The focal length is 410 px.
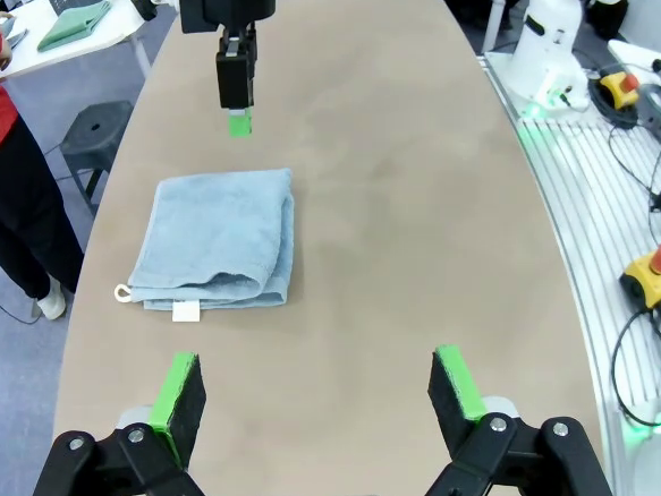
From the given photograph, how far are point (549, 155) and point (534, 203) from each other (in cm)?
30.9

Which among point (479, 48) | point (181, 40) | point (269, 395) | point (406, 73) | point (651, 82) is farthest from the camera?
point (479, 48)

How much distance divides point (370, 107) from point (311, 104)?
88 mm

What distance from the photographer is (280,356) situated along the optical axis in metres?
0.40

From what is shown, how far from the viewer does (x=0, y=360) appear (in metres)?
1.24

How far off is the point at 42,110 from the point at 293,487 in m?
2.68

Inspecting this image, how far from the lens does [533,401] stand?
1.198ft

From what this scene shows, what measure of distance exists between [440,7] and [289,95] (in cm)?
44.2

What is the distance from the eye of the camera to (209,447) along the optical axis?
35.1 centimetres

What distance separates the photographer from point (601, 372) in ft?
1.66

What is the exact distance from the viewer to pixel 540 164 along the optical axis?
27.79 inches

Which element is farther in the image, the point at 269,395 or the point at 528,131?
the point at 528,131

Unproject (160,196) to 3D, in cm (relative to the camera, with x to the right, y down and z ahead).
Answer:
(-22.1, -6.7, 50.3)

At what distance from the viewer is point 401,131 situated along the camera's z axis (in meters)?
0.55

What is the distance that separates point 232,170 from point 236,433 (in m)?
0.33

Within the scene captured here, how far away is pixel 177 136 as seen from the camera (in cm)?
56.3

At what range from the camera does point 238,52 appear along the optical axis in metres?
0.33

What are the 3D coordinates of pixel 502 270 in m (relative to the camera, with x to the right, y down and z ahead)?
(0.197, 0.025, 0.443)

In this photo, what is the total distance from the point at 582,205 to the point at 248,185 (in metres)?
0.59

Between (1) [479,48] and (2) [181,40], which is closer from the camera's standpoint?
(2) [181,40]

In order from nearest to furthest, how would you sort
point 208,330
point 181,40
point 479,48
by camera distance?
1. point 208,330
2. point 181,40
3. point 479,48

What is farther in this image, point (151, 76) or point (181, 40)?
point (181, 40)

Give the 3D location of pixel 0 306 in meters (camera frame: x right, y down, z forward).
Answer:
(-1.426, 0.255, 1.363)
